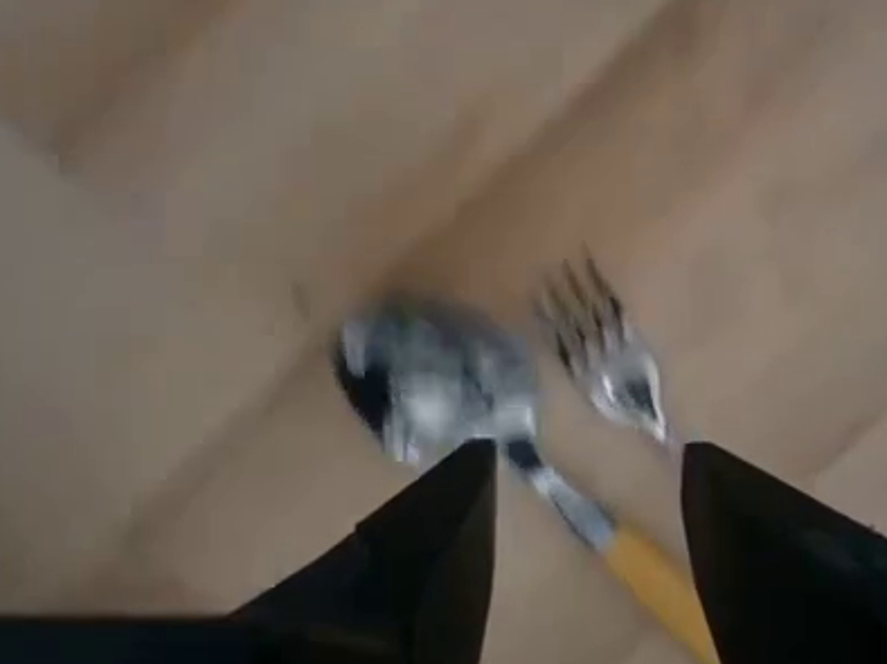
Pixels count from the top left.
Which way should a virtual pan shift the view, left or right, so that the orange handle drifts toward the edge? left
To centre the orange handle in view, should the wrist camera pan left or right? right
